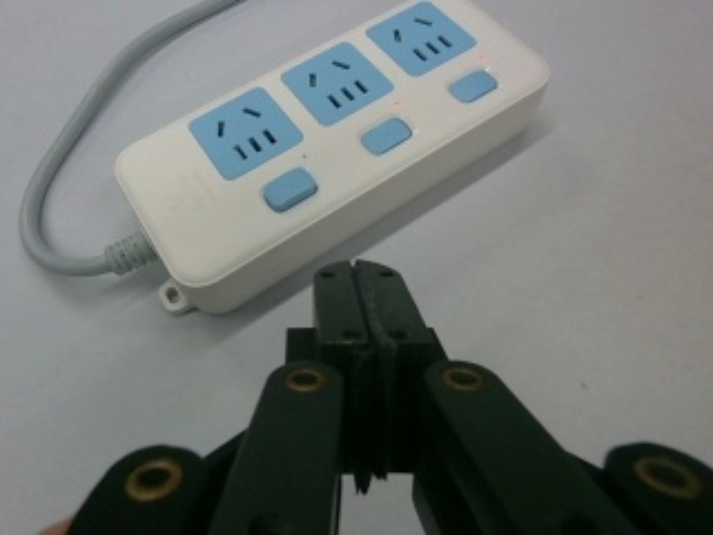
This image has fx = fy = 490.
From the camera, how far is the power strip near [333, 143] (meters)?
Roughly 0.179 meters.
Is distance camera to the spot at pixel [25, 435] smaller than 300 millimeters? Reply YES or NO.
YES
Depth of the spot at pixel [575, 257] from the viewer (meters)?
Close to 0.196 meters.
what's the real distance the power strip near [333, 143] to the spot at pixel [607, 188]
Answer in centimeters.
roughly 11.8 centimeters
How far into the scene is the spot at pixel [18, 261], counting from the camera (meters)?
It's about 0.188 meters away.
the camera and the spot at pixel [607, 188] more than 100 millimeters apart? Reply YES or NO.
YES
